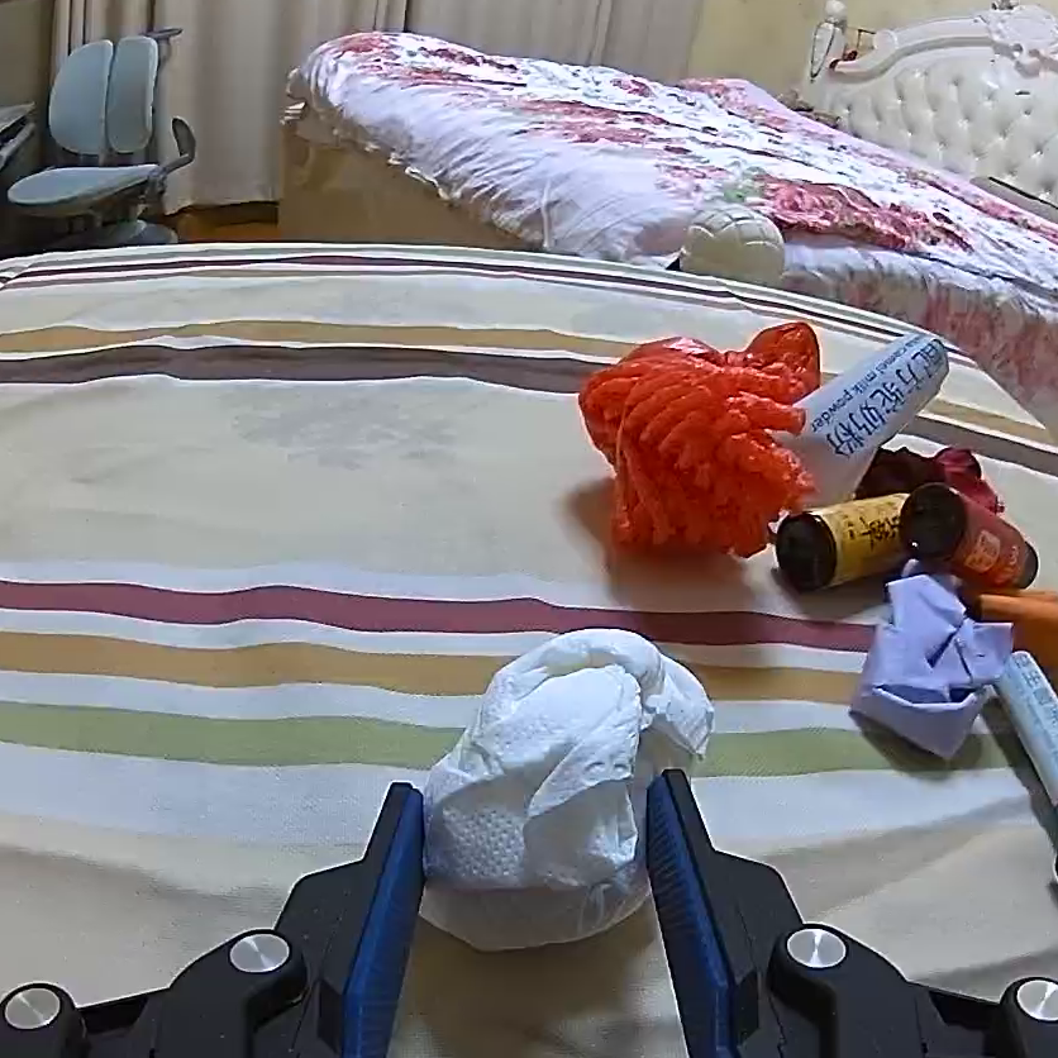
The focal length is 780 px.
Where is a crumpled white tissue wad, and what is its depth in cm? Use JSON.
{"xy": [563, 776], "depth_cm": 10.5}
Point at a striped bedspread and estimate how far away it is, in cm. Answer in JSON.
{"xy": [19, 573], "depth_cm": 17.7}
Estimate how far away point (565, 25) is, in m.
2.361
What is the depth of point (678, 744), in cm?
12.1
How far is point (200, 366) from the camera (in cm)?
27.5
